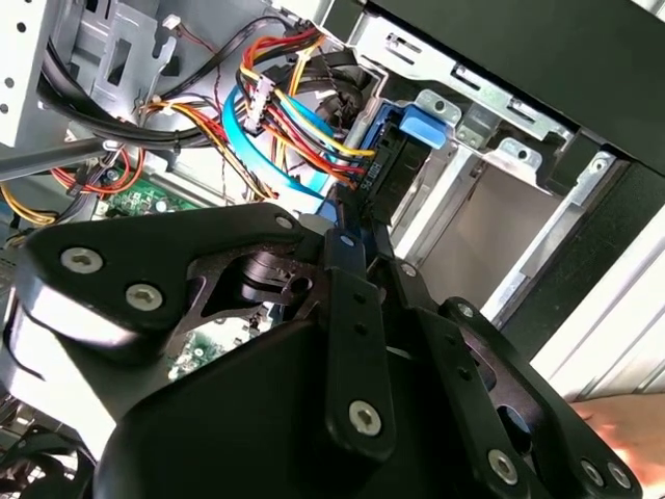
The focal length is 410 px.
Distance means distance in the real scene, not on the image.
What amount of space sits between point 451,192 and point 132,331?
28.5 centimetres

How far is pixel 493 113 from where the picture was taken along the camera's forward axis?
15.2cm

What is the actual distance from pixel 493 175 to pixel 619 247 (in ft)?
0.436

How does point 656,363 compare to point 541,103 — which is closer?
point 541,103

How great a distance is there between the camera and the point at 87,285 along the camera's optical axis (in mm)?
65

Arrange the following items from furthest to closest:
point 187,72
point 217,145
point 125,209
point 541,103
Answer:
point 125,209, point 187,72, point 217,145, point 541,103

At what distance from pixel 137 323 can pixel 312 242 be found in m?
0.065

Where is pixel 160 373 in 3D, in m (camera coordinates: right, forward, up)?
(-0.029, 0.070, -0.022)

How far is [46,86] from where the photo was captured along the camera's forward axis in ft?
0.623

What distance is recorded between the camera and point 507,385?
0.102m

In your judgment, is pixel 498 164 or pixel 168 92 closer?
pixel 498 164

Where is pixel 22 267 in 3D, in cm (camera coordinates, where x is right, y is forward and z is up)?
(-4.9, 6.5, -0.3)

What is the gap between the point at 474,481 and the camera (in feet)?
0.203

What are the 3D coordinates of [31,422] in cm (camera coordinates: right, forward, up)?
(-25.7, 34.9, -15.0)

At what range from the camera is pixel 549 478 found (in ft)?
0.270

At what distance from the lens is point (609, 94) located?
130mm

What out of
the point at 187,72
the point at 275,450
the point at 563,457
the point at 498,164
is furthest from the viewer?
the point at 187,72

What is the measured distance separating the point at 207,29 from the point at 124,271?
26.8cm

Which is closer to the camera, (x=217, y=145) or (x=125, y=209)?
(x=217, y=145)

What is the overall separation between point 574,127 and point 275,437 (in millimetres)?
139

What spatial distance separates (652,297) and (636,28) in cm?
29.7

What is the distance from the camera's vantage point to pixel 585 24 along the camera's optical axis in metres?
0.123

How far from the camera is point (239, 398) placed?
6.6cm
